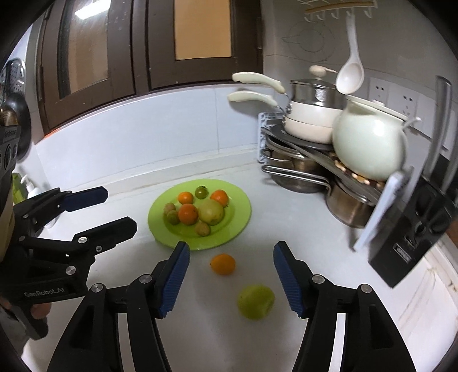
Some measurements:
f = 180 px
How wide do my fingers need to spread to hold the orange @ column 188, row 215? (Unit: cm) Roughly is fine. 4 centimeters.
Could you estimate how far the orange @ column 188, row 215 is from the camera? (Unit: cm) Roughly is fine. 33 centimeters.
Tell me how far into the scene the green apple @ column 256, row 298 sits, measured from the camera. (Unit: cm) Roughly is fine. 19 centimeters.
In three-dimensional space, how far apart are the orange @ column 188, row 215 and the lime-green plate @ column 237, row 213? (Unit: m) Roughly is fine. 0.10 meters.
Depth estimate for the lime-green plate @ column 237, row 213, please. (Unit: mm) 360 millimeters.
